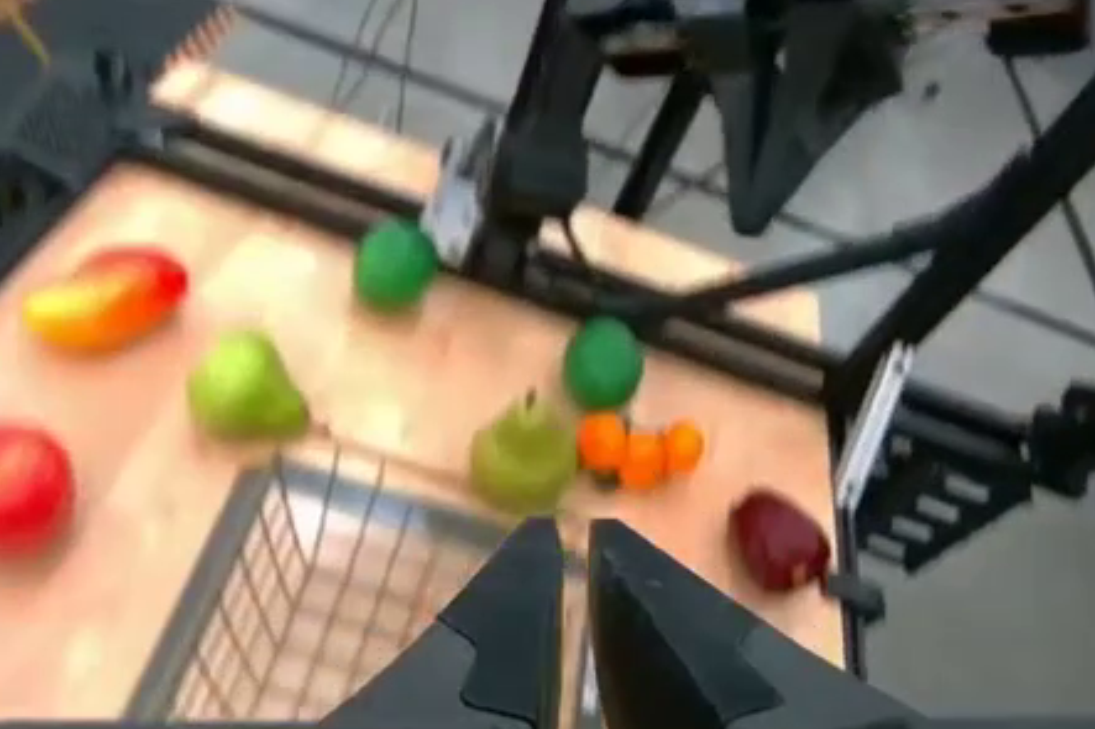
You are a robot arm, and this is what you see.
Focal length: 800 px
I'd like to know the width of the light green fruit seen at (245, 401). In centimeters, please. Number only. 7.2
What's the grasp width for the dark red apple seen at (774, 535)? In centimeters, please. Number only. 7.9
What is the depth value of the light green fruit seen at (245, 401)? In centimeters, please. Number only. 56.3
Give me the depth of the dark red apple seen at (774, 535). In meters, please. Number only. 0.617
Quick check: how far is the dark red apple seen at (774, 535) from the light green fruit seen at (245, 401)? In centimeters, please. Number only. 40.7
